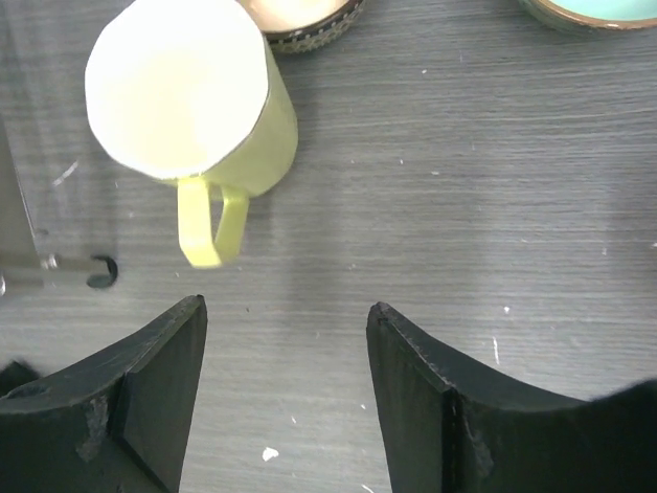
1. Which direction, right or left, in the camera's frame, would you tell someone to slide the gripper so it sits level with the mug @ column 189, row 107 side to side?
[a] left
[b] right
[a] left
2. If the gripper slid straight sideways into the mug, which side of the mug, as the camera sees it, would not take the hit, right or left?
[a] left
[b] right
[a] left
